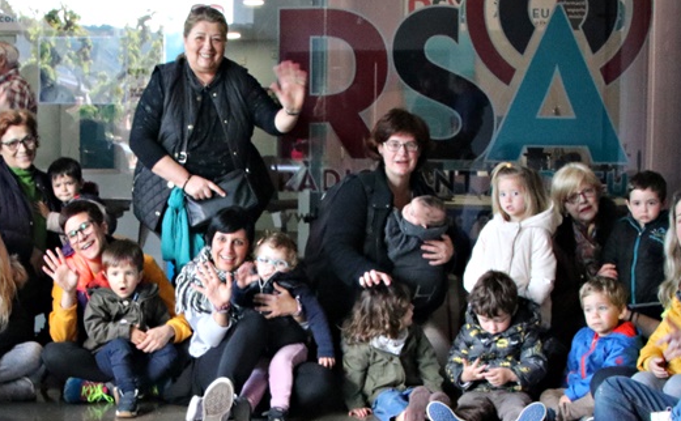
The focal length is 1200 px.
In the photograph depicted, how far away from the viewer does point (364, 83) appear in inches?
260

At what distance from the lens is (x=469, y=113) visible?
257 inches

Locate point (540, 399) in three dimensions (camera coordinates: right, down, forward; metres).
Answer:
(0.88, 0.83, 5.31)

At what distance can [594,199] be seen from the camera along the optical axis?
19.4ft

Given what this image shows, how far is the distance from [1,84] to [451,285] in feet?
9.05

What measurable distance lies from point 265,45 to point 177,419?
2255 mm

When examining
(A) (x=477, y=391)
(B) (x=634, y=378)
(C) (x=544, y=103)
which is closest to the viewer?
(B) (x=634, y=378)

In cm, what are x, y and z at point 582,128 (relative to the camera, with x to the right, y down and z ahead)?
(127, -43, 644)

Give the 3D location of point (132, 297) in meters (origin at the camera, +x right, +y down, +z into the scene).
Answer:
(-0.98, 0.41, 5.57)

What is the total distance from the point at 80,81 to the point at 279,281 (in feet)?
6.65

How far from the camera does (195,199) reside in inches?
236

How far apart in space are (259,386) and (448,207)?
65.4 inches

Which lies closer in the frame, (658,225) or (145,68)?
(658,225)

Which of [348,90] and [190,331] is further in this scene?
[348,90]

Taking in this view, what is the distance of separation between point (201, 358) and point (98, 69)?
2.07 meters

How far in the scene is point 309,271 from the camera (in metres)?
5.95

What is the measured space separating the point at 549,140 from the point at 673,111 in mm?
639

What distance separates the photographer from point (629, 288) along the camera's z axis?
559cm

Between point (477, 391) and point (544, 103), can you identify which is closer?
point (477, 391)

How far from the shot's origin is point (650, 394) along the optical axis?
172 inches

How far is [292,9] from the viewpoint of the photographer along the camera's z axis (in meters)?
6.62

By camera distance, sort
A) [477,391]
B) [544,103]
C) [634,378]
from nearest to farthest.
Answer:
[634,378]
[477,391]
[544,103]

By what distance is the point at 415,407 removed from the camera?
5.10m
